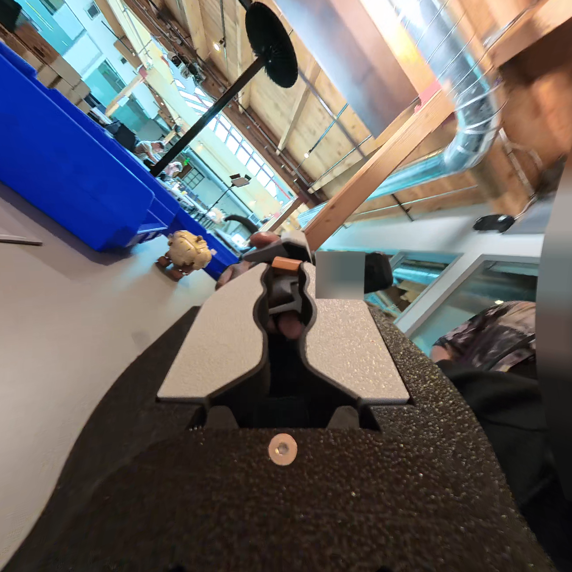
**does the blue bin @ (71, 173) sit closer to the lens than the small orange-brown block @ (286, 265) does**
No.

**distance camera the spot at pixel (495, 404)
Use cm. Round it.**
30 cm.

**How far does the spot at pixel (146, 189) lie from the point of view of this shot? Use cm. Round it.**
28 cm.

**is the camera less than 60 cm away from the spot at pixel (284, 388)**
Yes.

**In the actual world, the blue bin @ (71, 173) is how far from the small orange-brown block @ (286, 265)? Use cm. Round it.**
29 cm.

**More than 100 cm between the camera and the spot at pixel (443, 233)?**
Yes.

